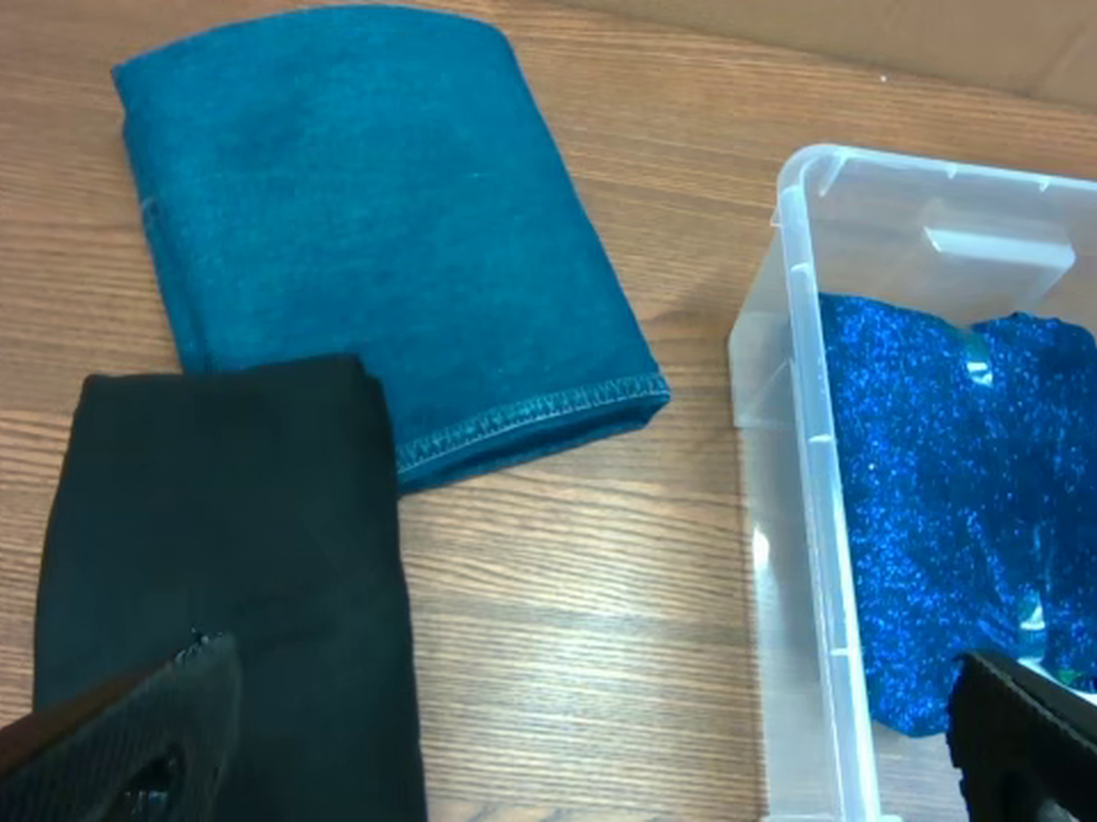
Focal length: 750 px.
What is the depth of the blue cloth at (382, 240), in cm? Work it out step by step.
Physical size: about 22.7 cm
Edges: (164, 303), (571, 186)
Apparent size = sqrt((571 - 164)^2 + (303 - 186)^2) = 423 px
Depth = focal length * physical size / apparent size = 750 * 22.7 / 423 = 40.2 cm
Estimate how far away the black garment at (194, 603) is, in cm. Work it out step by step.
Physical size: about 14.2 cm
Edges: (37, 617), (403, 585)
Apparent size = sqrt((403 - 37)^2 + (617 - 585)^2) = 367 px
Depth = focal length * physical size / apparent size = 750 * 14.2 / 367 = 29.0 cm
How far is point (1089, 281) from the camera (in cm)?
42.7
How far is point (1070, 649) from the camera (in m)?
0.367
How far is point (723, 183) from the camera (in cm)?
51.2
